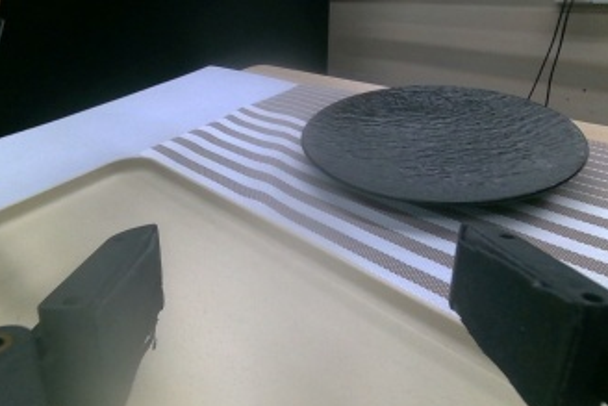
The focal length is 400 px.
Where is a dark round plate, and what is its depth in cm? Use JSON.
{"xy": [419, 143], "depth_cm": 33.5}
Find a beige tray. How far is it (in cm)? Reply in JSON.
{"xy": [301, 356], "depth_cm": 18.8}
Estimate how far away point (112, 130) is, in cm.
45.4
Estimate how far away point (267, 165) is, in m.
0.347
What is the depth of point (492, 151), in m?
0.311
